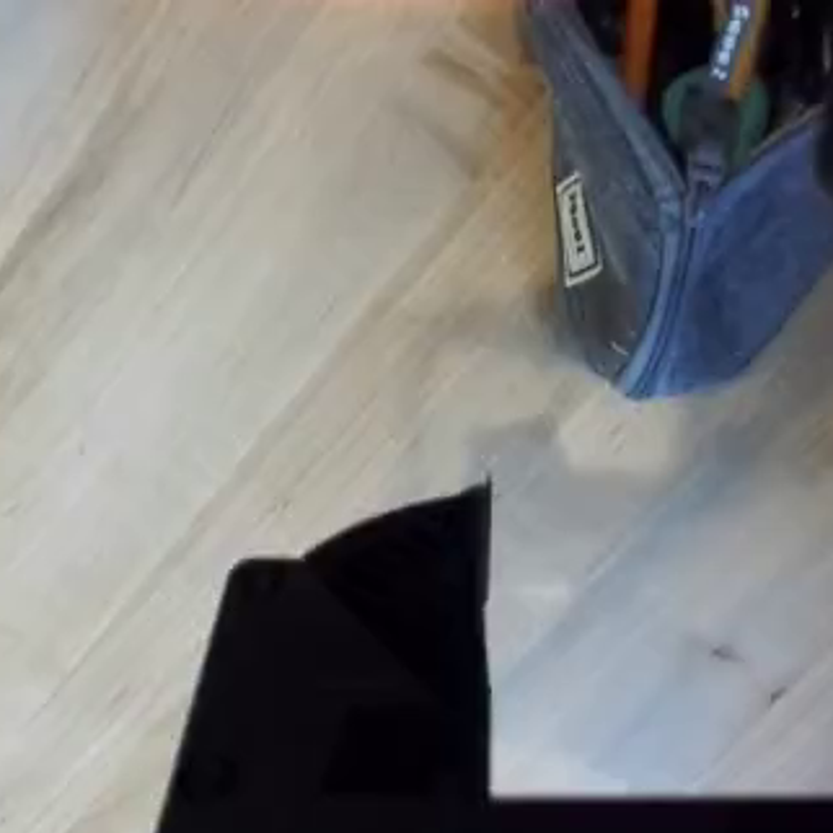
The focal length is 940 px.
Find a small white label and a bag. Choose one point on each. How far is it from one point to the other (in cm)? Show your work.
Small white label: pixel (580, 247), depth ≈ 32.9 cm
Bag: pixel (699, 241), depth ≈ 28.4 cm
Gap across the image ≈ 3.3 cm
Depth gap = 32.9 − 28.4 = 4.5 cm
Distance = √(gap across the image² + depth gap²) = √(3.3² + 4.5²) = 5.6 cm
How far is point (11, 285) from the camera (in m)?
0.410
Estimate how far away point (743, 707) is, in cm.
38.2
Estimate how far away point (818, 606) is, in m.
0.373
